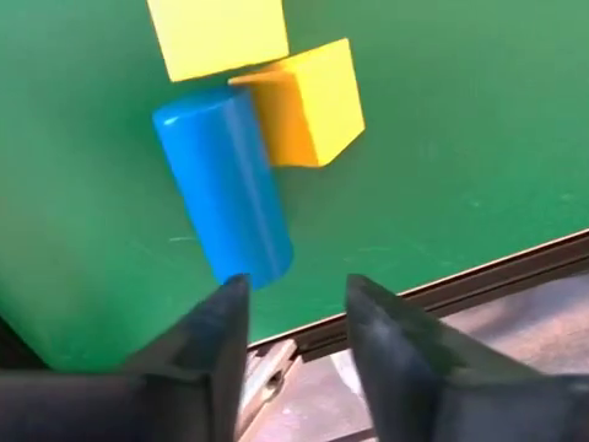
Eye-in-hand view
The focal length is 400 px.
Where in the image can you see a blue cylinder?
(223, 184)
Tell me how far into the scene the surface at (351, 386) sits, measured from the camera. (in mm) No need to be exact. Don't use digits.
Two hundred fifteen millimetres.
